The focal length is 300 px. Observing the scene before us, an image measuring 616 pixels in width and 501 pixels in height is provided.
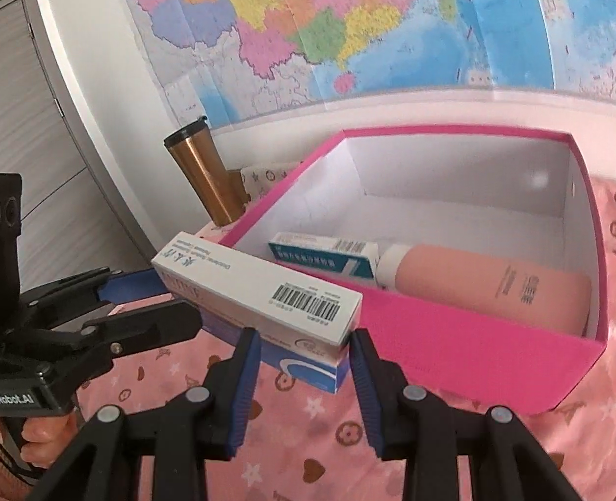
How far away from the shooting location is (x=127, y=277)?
15.9 centimetres

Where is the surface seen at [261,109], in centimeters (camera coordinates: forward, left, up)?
(49.0, 8.1, 25.1)

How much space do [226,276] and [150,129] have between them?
0.891m

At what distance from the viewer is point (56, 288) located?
0.480 ft

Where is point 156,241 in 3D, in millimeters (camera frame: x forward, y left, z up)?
(1406, 774, 53)

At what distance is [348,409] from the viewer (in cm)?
21.0

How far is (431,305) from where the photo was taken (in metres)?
0.138

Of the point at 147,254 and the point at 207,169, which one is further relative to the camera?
the point at 147,254

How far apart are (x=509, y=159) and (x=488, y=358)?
0.238m

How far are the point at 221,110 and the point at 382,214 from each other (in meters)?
0.395

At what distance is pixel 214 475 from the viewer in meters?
0.188

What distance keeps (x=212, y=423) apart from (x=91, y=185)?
1466 millimetres

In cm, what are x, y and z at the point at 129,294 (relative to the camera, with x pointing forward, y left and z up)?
(16.2, 11.1, -2.7)

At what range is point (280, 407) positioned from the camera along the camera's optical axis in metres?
0.229

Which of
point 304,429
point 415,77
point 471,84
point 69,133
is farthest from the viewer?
point 69,133

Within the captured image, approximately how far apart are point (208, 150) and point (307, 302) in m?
0.441

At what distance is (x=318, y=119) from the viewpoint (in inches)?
17.33

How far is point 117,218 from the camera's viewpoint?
1235 millimetres

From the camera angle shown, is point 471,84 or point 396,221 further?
point 396,221

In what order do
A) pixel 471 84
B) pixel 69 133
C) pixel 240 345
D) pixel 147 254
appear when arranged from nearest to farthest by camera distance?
pixel 240 345
pixel 471 84
pixel 69 133
pixel 147 254

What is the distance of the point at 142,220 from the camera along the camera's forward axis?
52.44 inches

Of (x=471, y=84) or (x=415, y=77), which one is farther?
(x=415, y=77)

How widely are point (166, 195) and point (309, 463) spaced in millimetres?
1075
